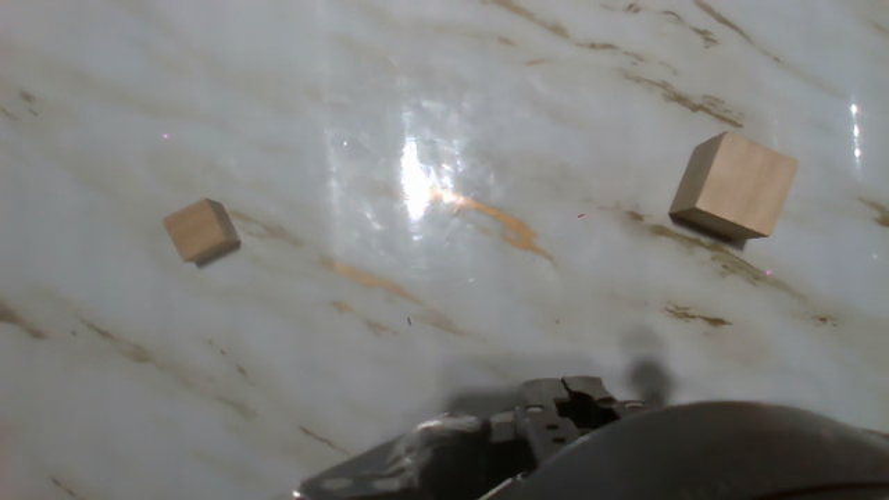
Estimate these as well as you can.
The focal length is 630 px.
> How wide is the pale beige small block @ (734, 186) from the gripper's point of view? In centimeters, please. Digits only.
6.2
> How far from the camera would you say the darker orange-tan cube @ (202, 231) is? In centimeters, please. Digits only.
39.1
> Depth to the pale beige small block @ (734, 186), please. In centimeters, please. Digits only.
38.1
